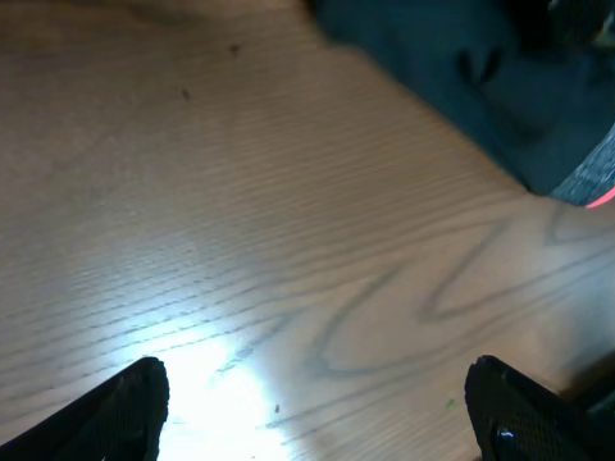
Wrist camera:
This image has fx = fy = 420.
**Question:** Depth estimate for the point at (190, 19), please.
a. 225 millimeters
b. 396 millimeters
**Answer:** a

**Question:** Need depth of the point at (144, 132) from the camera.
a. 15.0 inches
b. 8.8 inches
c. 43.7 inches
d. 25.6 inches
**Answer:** b

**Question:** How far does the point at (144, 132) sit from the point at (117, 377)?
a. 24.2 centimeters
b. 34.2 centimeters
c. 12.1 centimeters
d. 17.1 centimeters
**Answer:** d

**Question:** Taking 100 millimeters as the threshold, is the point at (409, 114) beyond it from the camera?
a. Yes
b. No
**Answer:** a

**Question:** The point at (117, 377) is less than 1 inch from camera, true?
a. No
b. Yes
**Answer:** a

